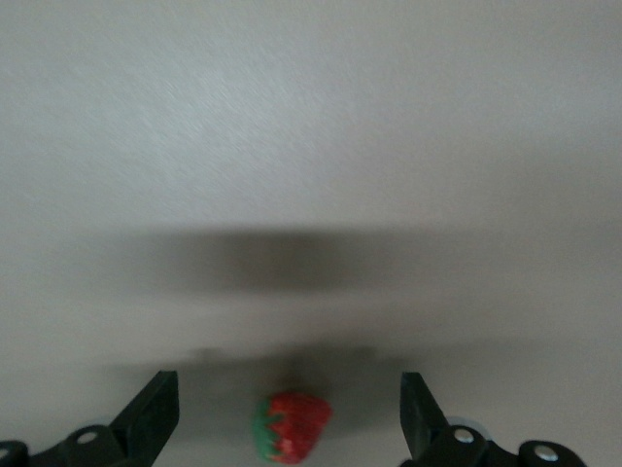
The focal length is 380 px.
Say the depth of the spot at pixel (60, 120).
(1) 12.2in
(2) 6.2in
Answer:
2
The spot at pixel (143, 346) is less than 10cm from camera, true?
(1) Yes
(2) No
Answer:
2
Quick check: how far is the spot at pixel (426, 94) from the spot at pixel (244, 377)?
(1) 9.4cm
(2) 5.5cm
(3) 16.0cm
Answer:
3
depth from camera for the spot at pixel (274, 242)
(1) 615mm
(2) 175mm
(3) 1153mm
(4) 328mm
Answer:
2
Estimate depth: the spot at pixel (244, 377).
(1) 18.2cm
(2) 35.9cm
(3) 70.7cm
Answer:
1
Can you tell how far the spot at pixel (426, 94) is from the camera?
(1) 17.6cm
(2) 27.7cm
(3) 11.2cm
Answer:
1
